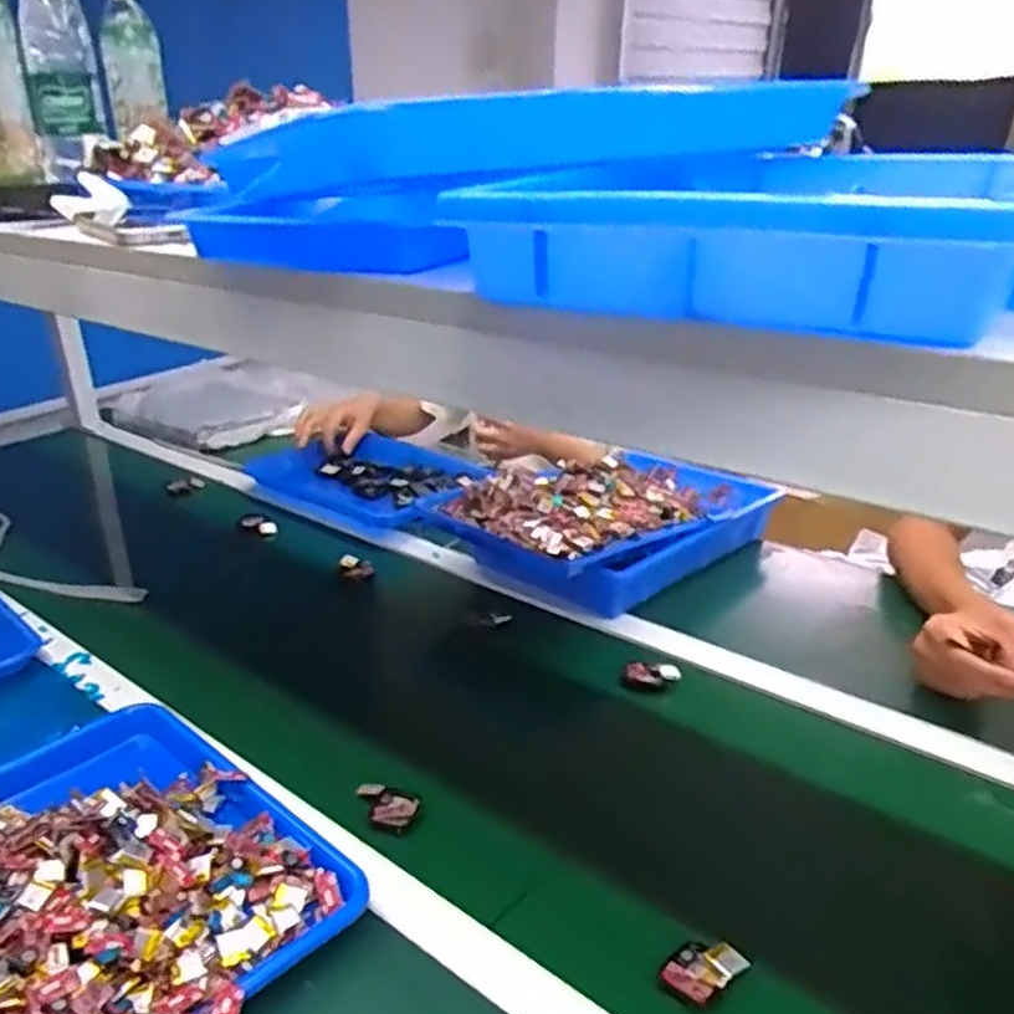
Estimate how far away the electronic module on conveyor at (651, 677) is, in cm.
85.7
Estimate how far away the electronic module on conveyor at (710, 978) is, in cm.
56.2
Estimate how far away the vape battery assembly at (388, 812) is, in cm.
70.9
